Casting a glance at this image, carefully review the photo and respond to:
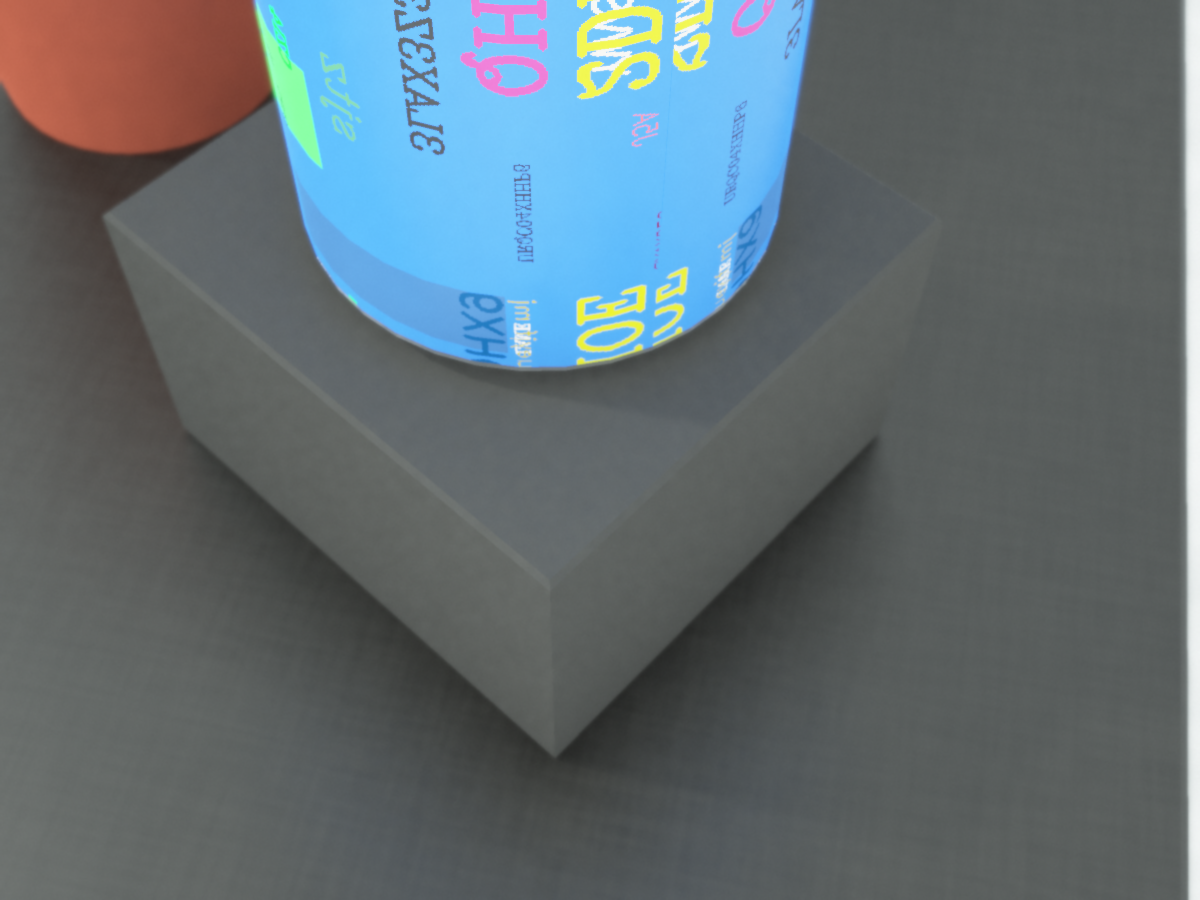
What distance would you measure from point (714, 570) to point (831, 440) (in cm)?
2.8

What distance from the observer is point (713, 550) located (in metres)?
0.224

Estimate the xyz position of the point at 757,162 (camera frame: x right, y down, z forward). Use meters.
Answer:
(0.019, -0.034, 0.180)

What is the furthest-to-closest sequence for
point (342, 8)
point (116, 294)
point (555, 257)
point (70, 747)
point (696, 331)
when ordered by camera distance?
1. point (116, 294)
2. point (70, 747)
3. point (696, 331)
4. point (555, 257)
5. point (342, 8)

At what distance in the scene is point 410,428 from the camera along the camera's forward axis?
0.193 metres

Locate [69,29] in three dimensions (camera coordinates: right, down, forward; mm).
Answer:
(-92, -73, 262)

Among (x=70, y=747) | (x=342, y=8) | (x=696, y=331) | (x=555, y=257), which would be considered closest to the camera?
(x=342, y=8)

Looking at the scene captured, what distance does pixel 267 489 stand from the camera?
0.244 meters

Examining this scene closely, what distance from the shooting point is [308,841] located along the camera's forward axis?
21.9 centimetres

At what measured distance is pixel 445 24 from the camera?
0.481ft

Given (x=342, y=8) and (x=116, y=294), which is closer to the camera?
(x=342, y=8)

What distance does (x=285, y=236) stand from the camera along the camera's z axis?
210 mm

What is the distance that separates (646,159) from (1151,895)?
0.131 metres

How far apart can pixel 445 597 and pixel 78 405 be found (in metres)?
0.087

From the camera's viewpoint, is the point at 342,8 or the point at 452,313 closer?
the point at 342,8

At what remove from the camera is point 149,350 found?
0.874 feet

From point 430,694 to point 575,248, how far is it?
0.087m

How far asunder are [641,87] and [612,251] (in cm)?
2.5

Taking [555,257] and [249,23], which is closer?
[555,257]

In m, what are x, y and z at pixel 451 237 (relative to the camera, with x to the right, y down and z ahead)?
(-0.017, -0.024, 0.173)

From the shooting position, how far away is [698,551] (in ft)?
0.716

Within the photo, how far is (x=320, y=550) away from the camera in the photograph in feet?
0.803

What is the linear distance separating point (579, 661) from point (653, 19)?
0.301ft
